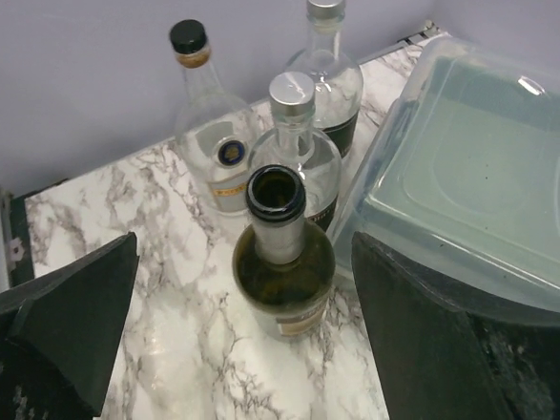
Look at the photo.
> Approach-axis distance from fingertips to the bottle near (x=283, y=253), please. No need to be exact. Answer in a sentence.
Moving straight along its axis, the tool tip reaches the level of the bottle near (x=283, y=253) after 3 cm.
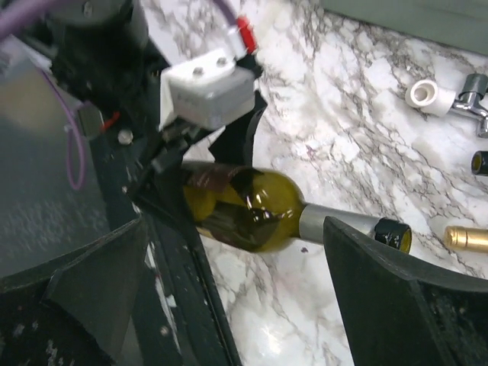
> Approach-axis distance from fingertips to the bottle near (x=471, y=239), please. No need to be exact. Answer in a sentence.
Moving straight along its axis, the tool tip reaches the level of the bottle near (x=471, y=239) after 9 cm.
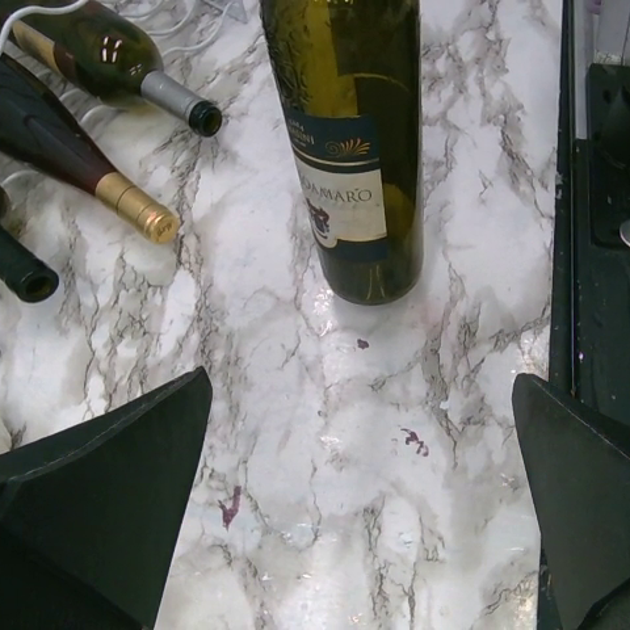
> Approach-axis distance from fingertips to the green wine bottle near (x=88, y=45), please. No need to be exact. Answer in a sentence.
Moving straight along its axis, the tool tip reaches the level of the green wine bottle near (x=88, y=45) after 37 cm.
